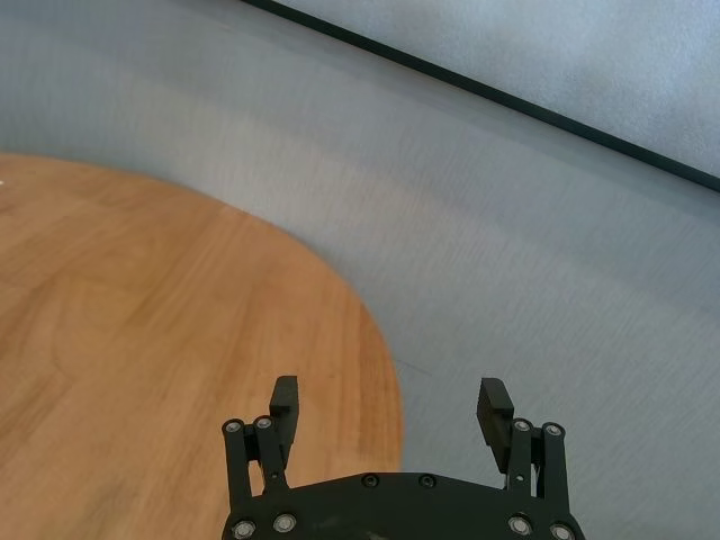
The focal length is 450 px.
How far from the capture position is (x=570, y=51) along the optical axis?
1.352 ft

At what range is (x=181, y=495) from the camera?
0.25 m

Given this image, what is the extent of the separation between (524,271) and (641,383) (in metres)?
0.20

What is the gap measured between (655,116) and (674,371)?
1.002ft

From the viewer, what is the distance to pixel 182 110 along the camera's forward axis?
1.839 ft

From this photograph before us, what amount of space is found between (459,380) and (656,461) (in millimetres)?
276

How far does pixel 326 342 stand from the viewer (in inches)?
16.28

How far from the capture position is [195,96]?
54.9 centimetres

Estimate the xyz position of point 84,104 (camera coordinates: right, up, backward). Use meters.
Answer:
(-0.371, 0.227, -0.593)

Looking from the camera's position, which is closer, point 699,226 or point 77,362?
point 77,362

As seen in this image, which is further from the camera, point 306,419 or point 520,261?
point 520,261

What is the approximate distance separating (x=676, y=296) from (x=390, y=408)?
363 mm

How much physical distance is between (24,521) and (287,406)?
17.1 cm

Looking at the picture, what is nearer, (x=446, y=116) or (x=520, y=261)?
(x=446, y=116)

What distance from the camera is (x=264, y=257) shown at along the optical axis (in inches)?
19.99

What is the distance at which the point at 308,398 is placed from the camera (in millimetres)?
345

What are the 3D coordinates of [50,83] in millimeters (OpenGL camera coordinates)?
(-419, 255, -594)

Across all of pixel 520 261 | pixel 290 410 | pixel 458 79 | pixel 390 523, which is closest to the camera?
pixel 390 523

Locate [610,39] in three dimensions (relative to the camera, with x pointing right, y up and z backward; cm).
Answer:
(22.9, 21.2, -40.1)

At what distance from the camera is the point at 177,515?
240 mm

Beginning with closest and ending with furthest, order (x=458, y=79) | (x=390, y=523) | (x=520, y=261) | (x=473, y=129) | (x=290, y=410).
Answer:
(x=390, y=523) → (x=290, y=410) → (x=458, y=79) → (x=473, y=129) → (x=520, y=261)

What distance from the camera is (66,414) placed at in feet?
0.88

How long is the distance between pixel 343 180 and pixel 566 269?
11.14 inches
